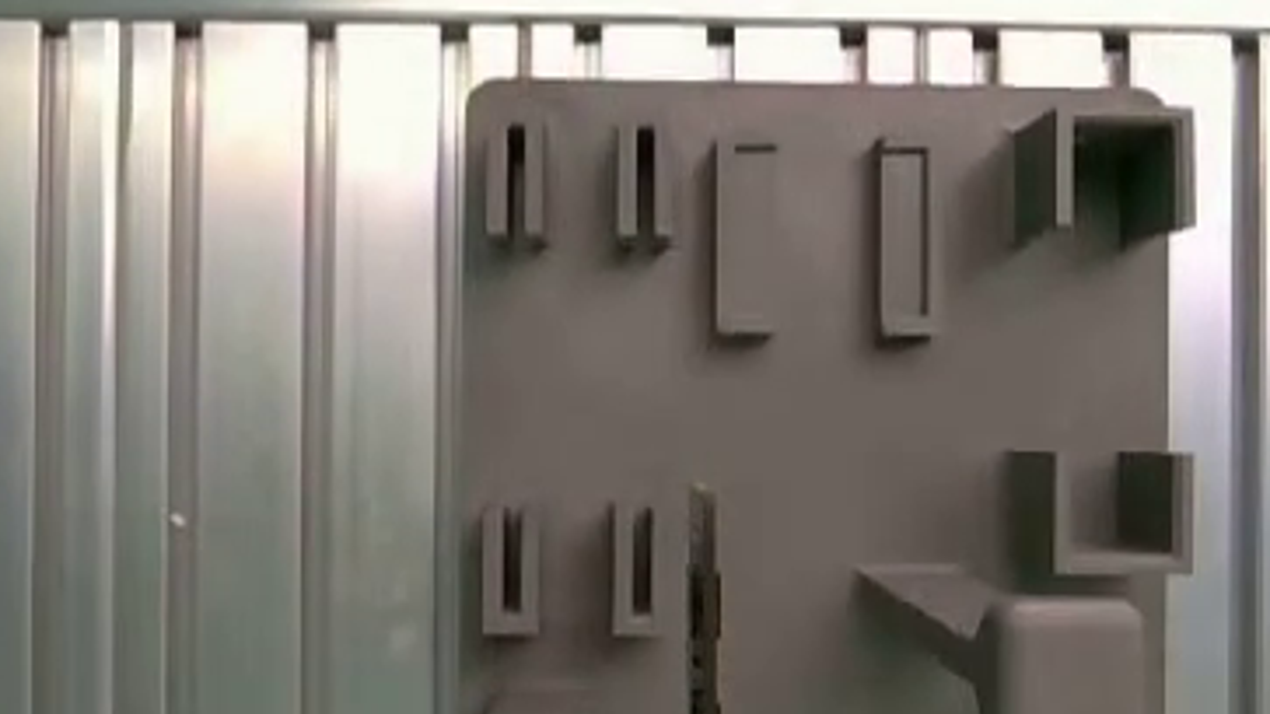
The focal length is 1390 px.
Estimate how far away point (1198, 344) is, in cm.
41.5
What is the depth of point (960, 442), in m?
0.407
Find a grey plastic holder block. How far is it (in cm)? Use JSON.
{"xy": [837, 344], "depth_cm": 40.6}
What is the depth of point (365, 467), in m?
0.410
